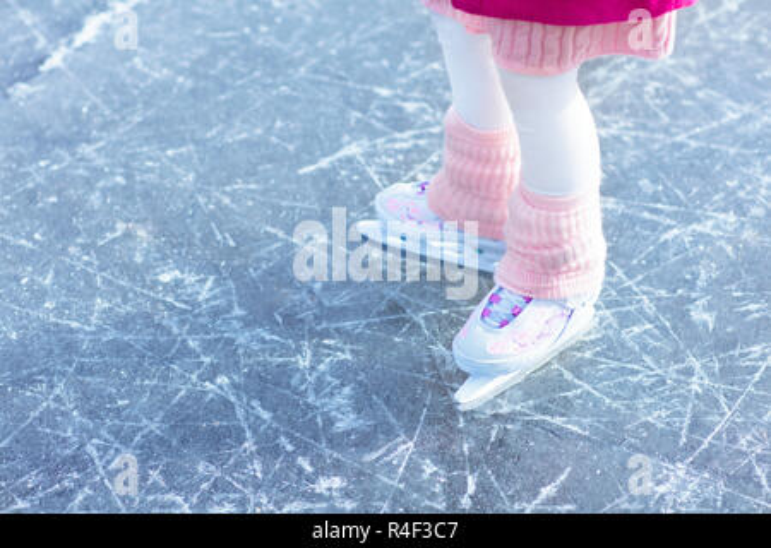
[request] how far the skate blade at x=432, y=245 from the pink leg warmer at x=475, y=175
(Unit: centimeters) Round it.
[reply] 11
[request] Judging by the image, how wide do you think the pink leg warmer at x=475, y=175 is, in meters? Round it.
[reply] 0.09
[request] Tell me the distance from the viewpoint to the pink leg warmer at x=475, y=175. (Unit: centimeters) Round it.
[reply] 173
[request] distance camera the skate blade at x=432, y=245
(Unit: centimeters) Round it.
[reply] 180
